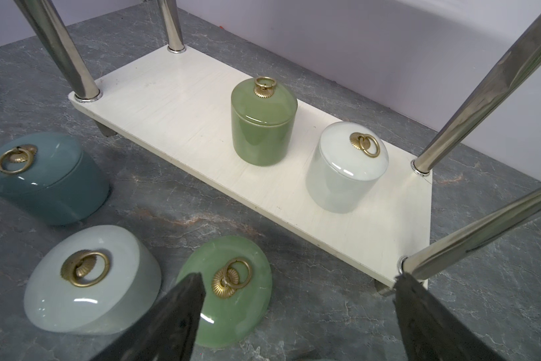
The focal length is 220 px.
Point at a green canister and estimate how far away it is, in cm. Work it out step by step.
Position in the image: (262, 100)
Endpoints: (231, 121), (293, 121)
Span in the image = 293 - 231 = 62 px
Physical span: about 6.8 cm
Depth = focal length * physical span / span in the image = 220 * 6.8 / 62 = 24.1 cm
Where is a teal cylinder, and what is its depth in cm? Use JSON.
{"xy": [58, 190], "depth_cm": 22.9}
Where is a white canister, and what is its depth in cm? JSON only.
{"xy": [94, 283], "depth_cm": 17.1}
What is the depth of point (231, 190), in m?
0.265
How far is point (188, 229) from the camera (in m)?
0.292
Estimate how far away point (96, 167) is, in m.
0.271
